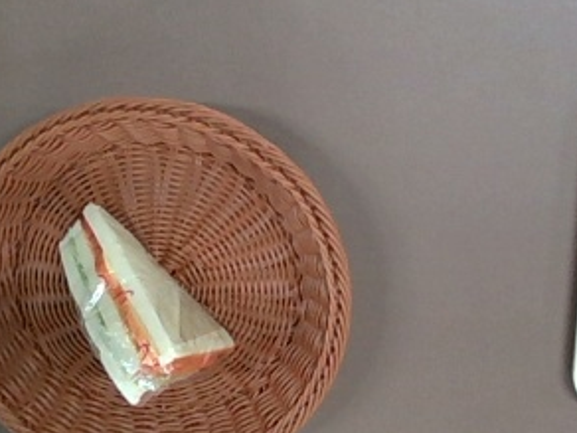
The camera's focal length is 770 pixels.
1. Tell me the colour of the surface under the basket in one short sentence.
The surface is a brownish grey.
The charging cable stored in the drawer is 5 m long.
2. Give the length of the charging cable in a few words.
It is 5 m long.
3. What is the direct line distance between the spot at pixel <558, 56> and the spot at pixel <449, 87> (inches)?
Around 3.3 inches.
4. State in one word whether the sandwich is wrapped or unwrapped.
Wrapped
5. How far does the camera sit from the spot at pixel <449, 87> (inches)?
Around 22.4 inches.
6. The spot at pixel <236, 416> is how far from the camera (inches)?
Around 23.9 inches.
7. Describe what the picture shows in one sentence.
A wedge-shaped sandwich in clear wrapping lies in a round reddish-brown wicker basket on a plain brownish-grey surface.
